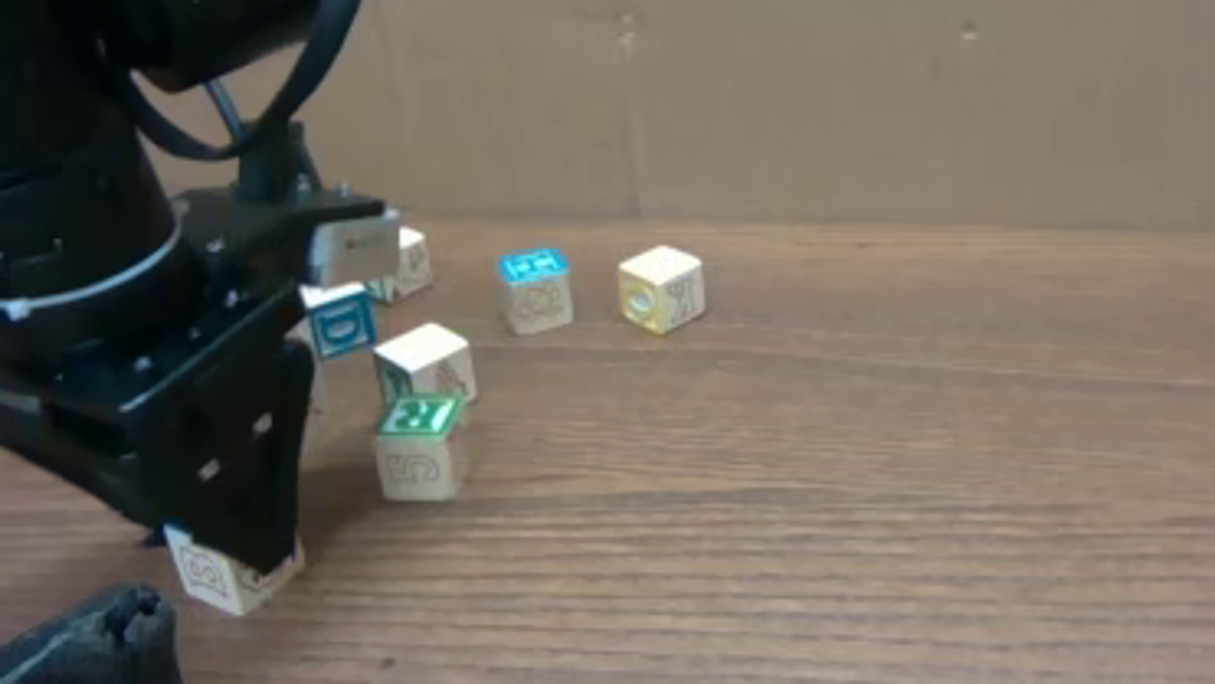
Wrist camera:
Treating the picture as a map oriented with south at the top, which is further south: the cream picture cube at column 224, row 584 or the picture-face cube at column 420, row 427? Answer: The picture-face cube
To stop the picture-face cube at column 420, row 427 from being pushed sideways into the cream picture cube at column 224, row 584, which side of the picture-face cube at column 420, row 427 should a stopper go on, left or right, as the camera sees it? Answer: Left
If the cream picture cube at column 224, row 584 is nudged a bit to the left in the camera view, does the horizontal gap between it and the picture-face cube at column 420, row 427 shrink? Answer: No
